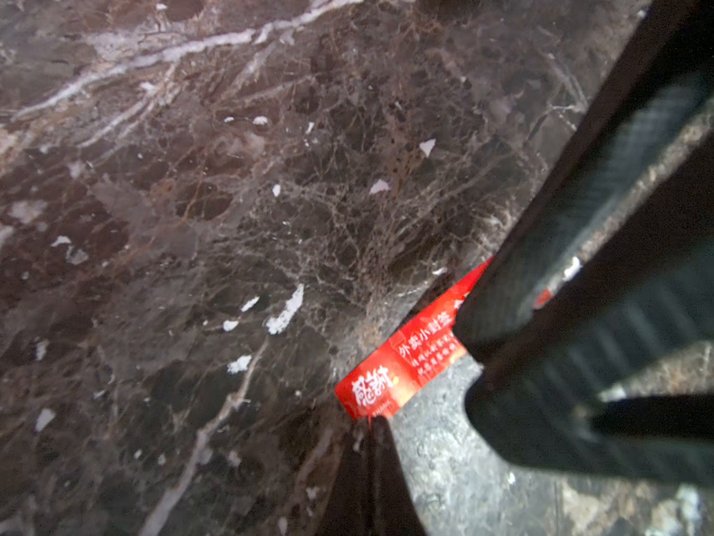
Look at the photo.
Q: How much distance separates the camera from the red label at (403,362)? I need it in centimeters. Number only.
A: 10.9
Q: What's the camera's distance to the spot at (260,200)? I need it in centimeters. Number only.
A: 11.5
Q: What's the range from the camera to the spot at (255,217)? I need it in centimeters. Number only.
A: 11.4
